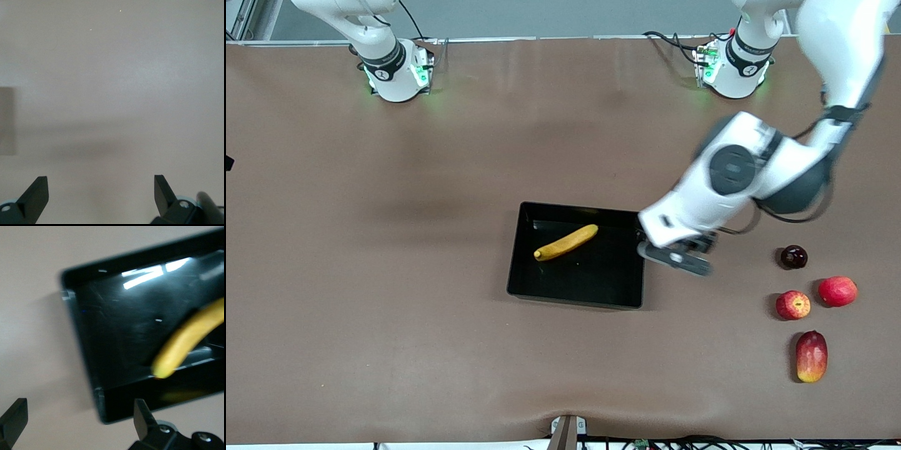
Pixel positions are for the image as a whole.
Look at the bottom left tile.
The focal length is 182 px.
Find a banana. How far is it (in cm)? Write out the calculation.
Location: (191, 338)
Edges: (184, 323), (200, 340)
Size in the image = sqrt((200 - 184)^2 + (340 - 323)^2) = 23 px
Physical size: about 4.2 cm
Distance from the camera = focal length * physical size / size in the image = 182 * 4.2 / 23 = 33.2 cm
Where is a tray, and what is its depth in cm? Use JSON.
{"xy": [102, 365], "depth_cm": 36.9}
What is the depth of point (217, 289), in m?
0.35
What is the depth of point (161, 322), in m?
0.36
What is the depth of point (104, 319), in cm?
35.2
